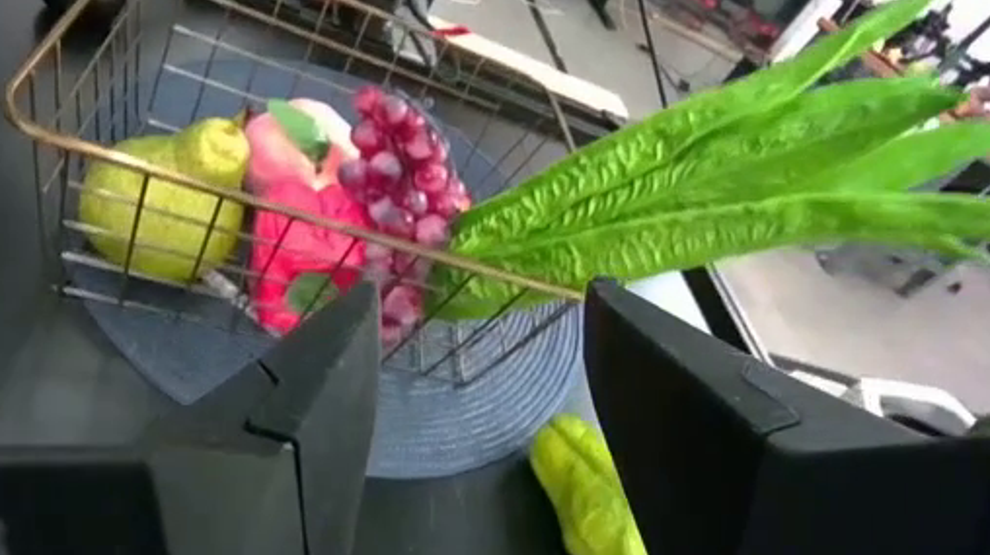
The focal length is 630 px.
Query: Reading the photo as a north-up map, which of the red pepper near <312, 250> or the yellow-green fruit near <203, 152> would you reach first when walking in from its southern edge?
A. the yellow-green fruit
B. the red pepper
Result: B
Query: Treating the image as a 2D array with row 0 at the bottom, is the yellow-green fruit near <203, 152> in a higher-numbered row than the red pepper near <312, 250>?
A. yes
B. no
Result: A
